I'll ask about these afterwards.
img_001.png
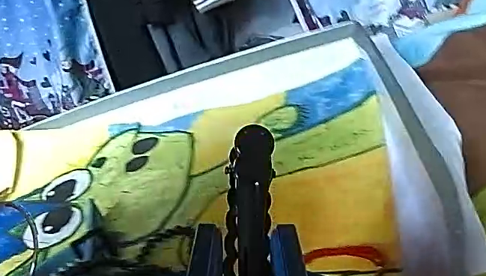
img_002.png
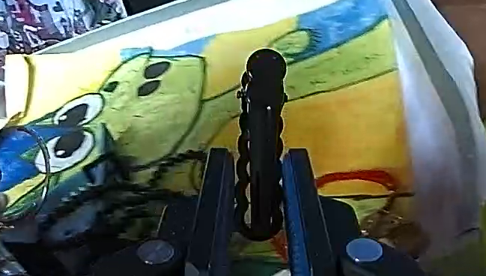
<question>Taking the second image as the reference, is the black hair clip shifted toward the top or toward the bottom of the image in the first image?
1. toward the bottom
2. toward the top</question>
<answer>1</answer>
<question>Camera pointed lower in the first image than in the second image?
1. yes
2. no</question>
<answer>2</answer>
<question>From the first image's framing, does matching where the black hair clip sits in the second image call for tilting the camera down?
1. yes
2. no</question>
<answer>1</answer>
